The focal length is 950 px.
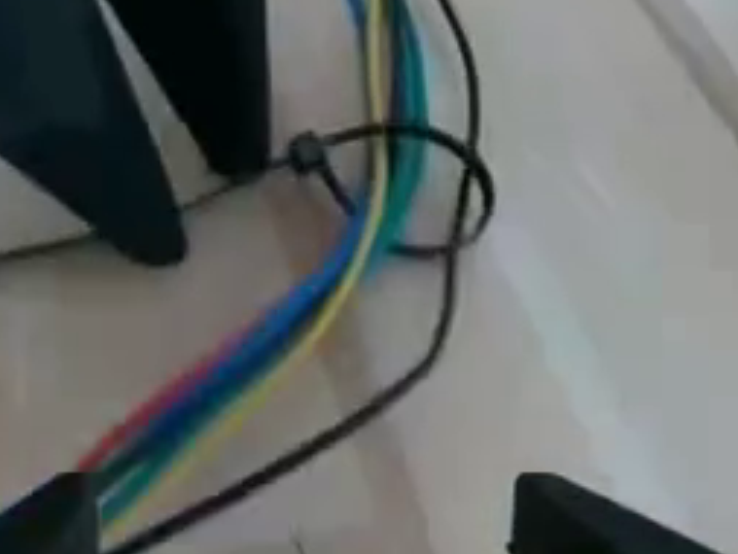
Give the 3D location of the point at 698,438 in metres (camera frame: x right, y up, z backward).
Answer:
(0.061, -0.031, -0.184)

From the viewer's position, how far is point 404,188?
7.90 inches

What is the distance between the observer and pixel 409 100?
0.707ft

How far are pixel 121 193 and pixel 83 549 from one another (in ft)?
0.27

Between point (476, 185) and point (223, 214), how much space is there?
0.06 metres

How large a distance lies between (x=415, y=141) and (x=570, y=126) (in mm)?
38

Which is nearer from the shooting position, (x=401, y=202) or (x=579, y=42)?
(x=401, y=202)

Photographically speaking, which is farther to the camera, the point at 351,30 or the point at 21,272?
the point at 351,30

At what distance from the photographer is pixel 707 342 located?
0.20m

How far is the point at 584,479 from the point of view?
17.2 centimetres

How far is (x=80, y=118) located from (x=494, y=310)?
88 millimetres

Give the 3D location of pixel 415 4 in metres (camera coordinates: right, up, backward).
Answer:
(0.010, 0.064, -0.236)

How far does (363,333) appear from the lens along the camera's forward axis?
0.18 m

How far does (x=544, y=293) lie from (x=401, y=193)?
0.04 meters

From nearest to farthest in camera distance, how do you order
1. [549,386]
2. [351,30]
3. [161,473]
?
[161,473] < [549,386] < [351,30]

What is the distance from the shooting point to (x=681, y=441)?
0.18m

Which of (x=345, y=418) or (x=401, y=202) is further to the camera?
(x=401, y=202)

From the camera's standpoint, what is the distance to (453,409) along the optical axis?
17.3 centimetres

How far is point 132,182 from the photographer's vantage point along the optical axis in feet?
0.51

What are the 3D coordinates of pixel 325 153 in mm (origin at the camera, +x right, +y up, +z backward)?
(-10, 25, -200)

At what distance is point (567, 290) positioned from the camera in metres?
0.20

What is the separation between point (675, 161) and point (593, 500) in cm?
14.2

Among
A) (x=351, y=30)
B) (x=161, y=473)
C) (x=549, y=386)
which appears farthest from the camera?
(x=351, y=30)
